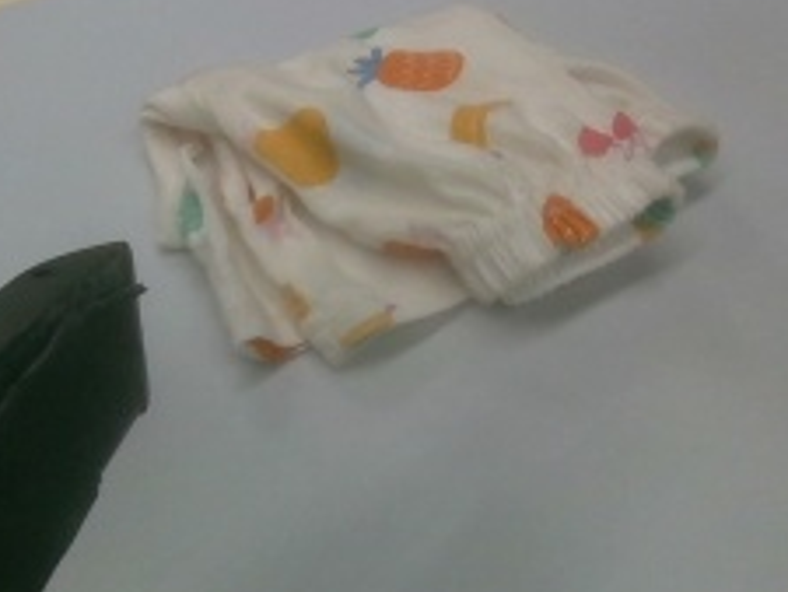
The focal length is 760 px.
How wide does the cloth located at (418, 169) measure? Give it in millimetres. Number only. 171
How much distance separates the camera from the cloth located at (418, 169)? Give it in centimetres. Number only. 22.5
